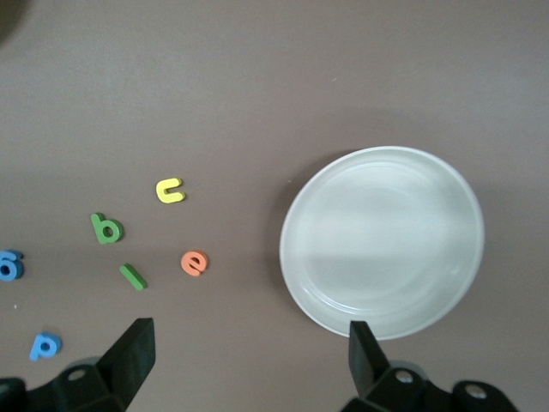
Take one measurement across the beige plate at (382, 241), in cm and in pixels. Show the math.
Actual size ≈ 20.0 cm
Edges: (281, 230), (482, 254)
Apparent size = √((482 − 281)² + (254 − 230)²) = 202 px
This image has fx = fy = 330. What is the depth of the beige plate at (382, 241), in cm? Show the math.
Depth = focal length × actual size ÷ apparent size = 330 × 20.0 ÷ 202 = 32.7 cm
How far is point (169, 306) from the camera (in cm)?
36.2
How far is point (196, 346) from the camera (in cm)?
37.3
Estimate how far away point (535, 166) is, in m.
0.332
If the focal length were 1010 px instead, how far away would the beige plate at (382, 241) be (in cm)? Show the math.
Depth = focal length × actual size ÷ apparent size = 1010 × 20.0 ÷ 202 = 100.0 cm
